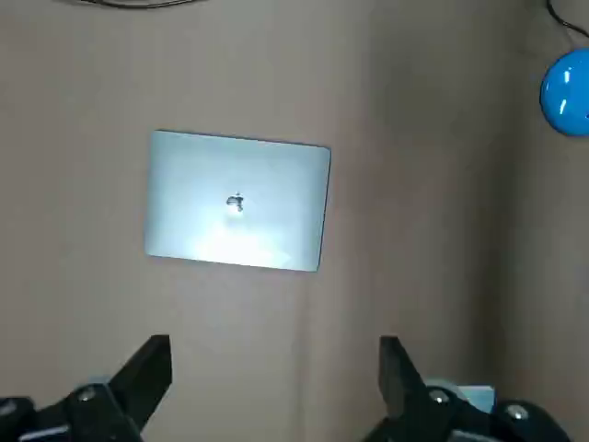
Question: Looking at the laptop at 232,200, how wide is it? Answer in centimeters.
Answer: roughly 21.3 centimeters

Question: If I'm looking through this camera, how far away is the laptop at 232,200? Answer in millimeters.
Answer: The camera is 613 millimeters from the laptop at 232,200.

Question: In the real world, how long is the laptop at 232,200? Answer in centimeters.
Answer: Somewhere around 30.3 centimeters.

